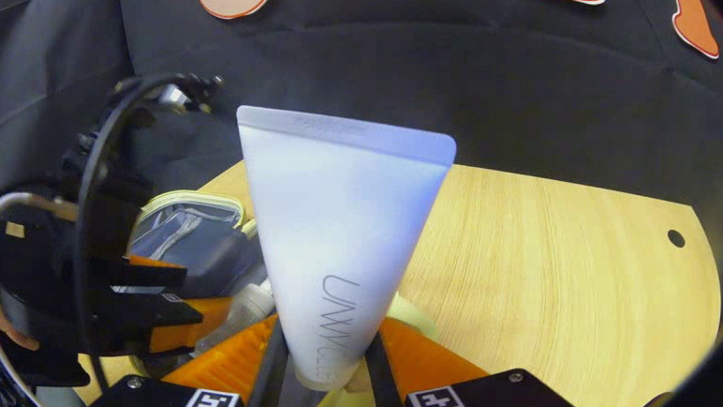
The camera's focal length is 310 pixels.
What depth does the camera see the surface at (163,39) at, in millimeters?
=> I'd estimate 527 millimeters.
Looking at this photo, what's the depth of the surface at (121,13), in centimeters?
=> Close to 46.4 centimeters.
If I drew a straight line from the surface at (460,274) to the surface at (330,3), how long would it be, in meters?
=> I'd say 0.505 meters.
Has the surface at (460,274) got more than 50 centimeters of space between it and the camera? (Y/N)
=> N
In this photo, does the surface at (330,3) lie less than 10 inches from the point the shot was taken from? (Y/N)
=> N
